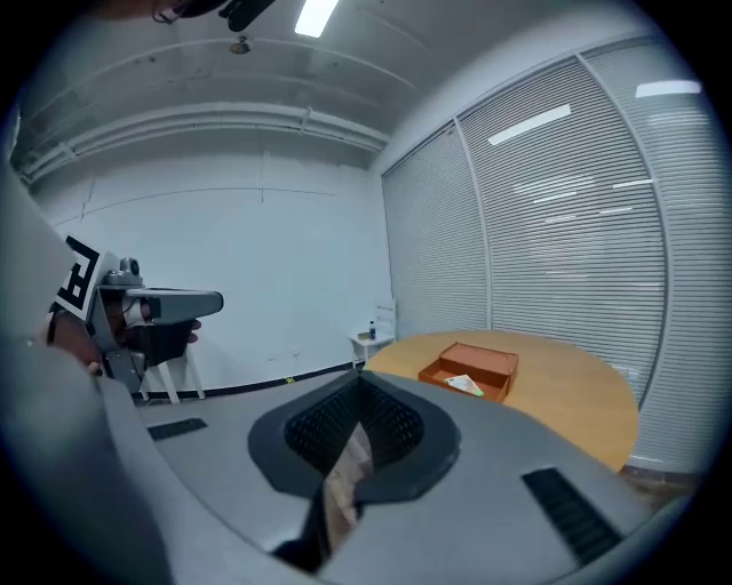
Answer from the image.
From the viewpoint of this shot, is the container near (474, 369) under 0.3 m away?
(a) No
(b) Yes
a
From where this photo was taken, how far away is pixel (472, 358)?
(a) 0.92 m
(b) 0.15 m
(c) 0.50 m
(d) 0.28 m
c
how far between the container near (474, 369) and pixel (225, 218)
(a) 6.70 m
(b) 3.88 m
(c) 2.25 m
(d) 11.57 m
c
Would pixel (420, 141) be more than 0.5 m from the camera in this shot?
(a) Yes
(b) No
a
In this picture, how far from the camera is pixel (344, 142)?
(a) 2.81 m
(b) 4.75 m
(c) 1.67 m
c
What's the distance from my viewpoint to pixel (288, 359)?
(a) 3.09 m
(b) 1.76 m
b
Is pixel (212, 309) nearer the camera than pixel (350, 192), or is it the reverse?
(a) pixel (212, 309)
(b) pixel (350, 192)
a
